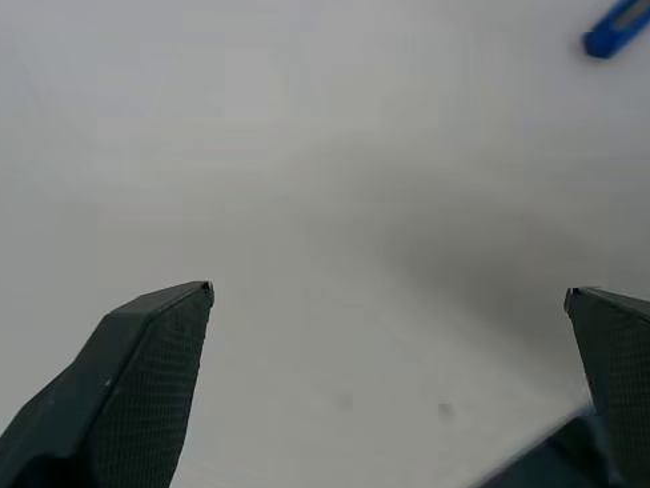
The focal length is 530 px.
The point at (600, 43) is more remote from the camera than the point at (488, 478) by 1.8in.
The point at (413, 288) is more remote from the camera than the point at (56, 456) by 4.7in.
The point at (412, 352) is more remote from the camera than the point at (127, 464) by 4.0in.
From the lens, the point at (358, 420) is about 6.4in away.
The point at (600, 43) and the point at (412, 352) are 5.5in apart.
